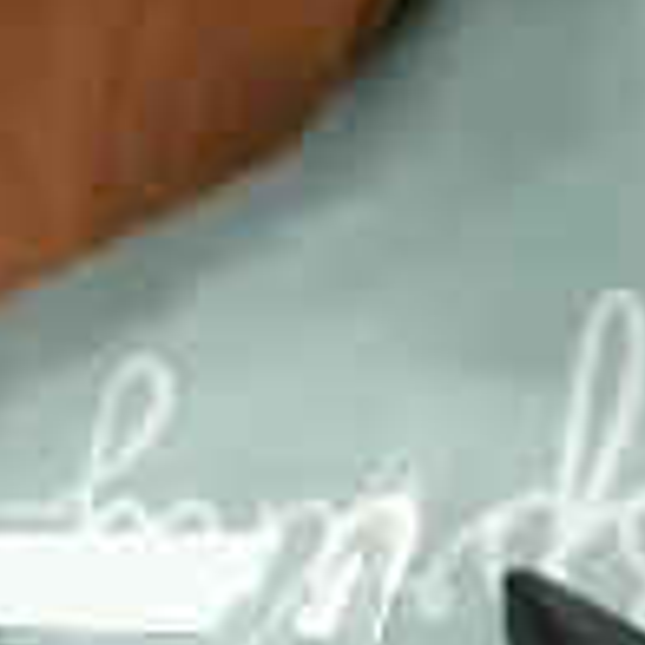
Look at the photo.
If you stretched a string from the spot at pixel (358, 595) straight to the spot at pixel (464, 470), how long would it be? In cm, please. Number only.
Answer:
3.0
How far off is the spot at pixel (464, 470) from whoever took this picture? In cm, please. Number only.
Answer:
20.1
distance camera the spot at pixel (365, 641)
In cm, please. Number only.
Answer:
22.3
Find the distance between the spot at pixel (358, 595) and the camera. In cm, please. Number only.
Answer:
21.9
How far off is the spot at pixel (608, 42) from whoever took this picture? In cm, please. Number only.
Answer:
16.7
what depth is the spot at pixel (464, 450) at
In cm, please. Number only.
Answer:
20.0
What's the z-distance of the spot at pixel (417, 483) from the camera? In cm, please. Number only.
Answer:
20.5
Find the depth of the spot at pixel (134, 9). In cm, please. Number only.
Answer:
18.8
